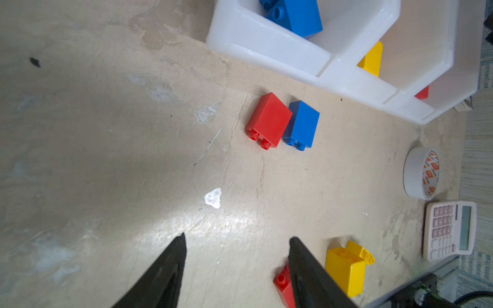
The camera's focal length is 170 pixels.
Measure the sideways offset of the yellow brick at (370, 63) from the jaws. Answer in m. My estimate is 0.154 metres right.
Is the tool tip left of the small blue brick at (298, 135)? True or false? True
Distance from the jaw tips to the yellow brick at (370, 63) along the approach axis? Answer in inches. Approximately 6.1 inches.
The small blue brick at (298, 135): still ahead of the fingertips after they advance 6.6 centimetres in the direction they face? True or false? True
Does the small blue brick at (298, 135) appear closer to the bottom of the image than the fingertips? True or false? False.
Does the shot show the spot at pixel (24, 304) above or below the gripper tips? The spot at pixel (24, 304) appears below the gripper tips in the shot.
